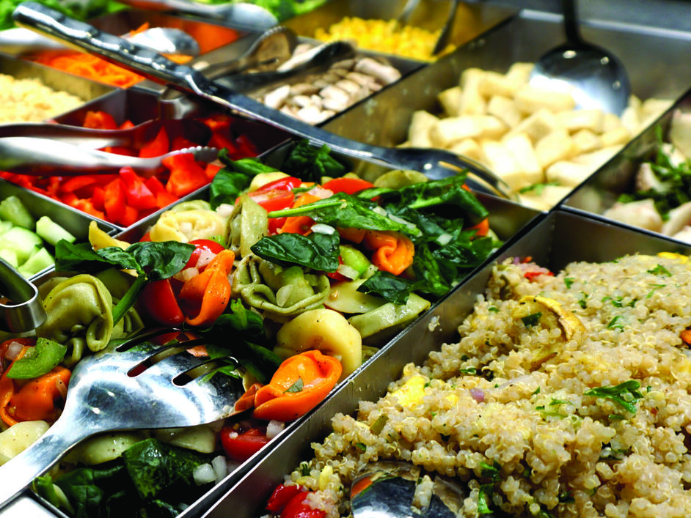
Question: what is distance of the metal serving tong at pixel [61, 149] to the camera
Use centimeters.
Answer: ~61.6 cm

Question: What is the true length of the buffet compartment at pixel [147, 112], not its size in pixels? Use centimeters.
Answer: ~21.1 cm

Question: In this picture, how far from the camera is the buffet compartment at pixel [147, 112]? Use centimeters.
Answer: ~73.9 cm

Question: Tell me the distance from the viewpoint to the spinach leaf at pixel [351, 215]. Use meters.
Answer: ~0.533 m

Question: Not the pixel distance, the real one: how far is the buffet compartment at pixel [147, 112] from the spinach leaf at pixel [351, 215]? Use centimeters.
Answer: ~26.5 cm

